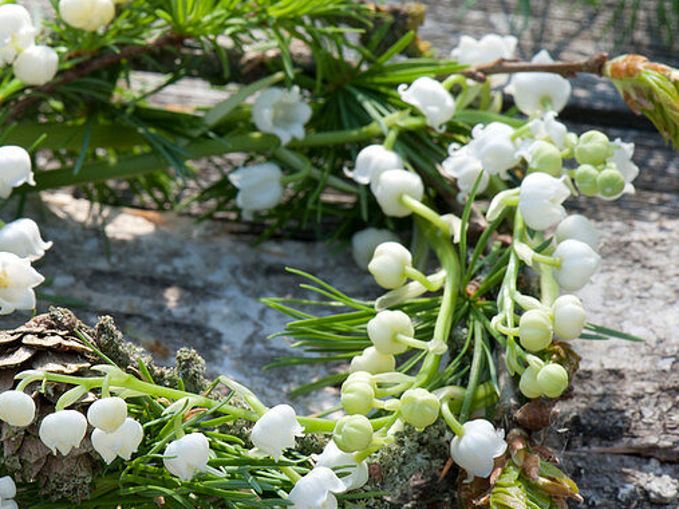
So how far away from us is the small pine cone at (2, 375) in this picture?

22.7 centimetres

